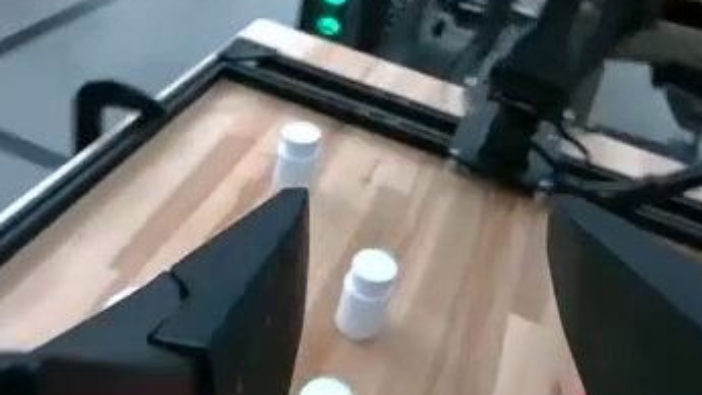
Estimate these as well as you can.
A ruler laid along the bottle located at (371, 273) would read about 7.8 cm.
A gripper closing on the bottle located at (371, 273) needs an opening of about 3.9 cm.
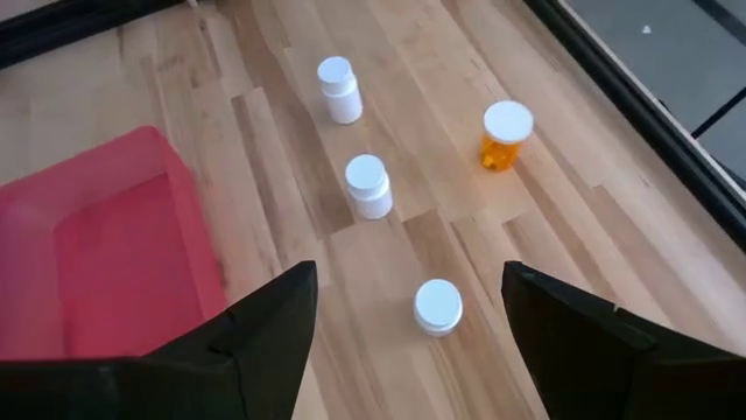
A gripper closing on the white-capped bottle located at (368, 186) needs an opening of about 3.7 cm.
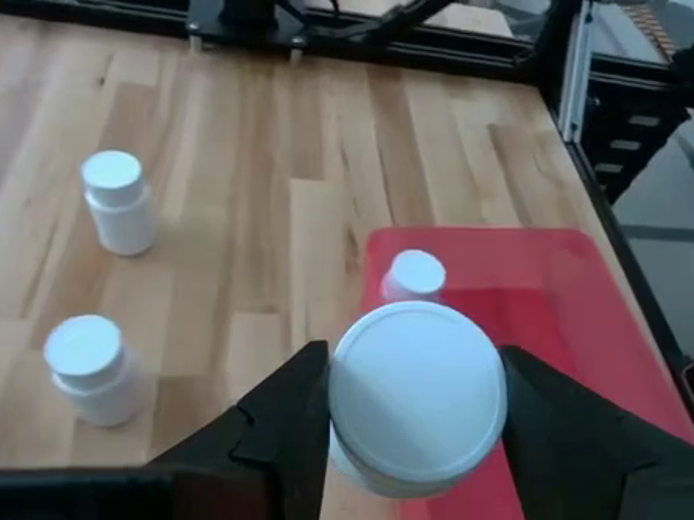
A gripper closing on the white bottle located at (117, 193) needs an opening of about 3.9 cm.
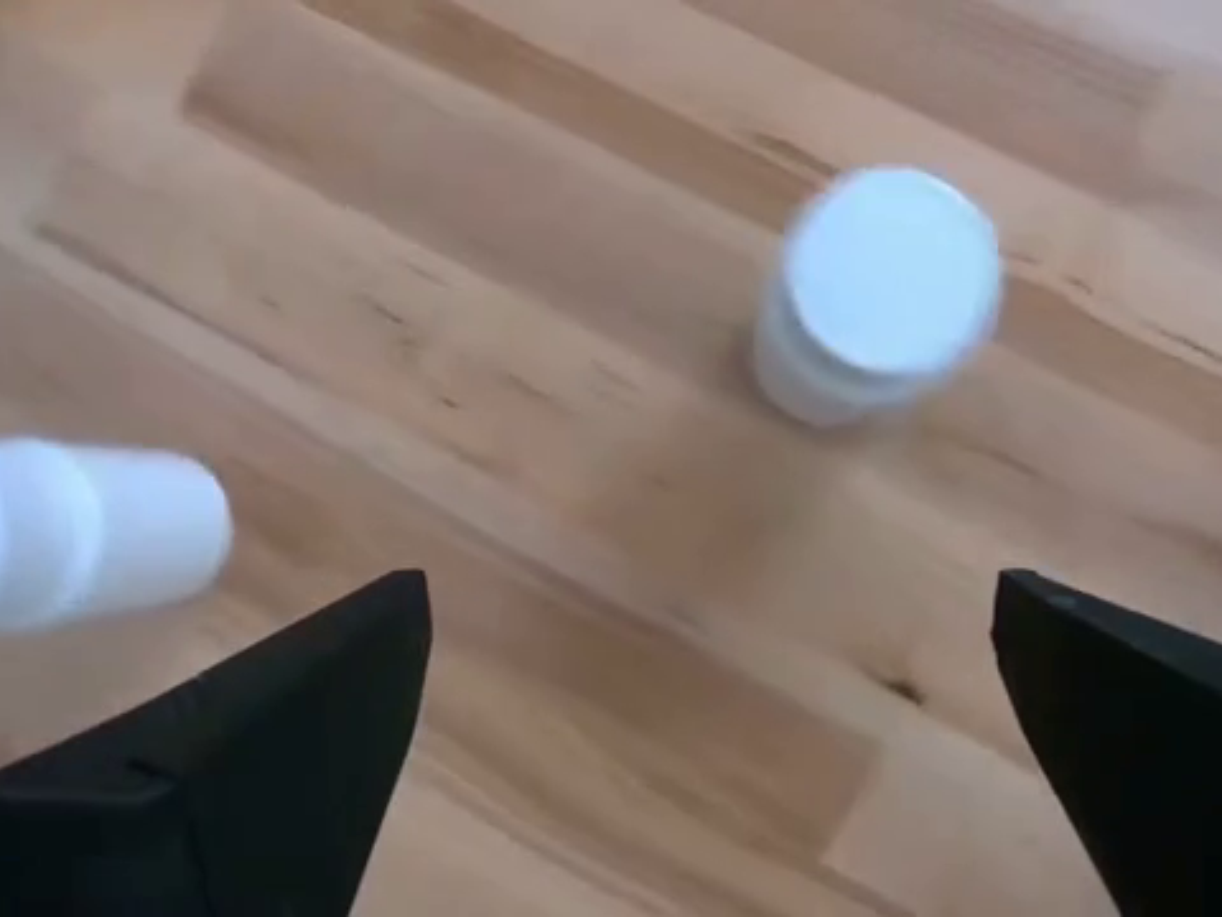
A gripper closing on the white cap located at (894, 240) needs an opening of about 3.5 cm.
